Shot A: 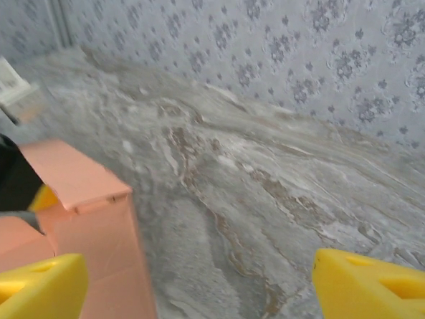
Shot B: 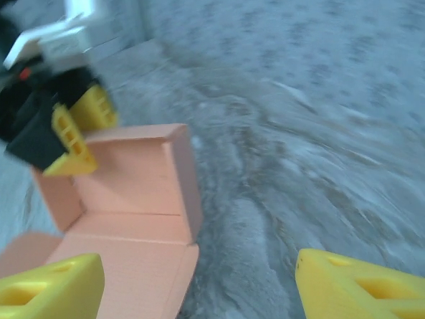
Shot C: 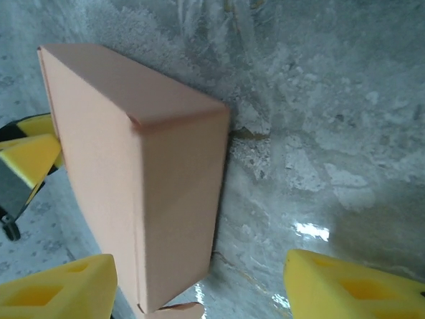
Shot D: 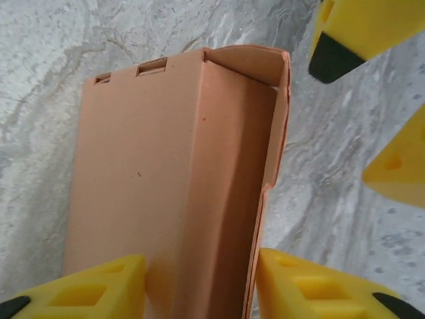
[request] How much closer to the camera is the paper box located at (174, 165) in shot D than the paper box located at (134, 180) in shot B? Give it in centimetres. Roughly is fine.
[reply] 19 cm
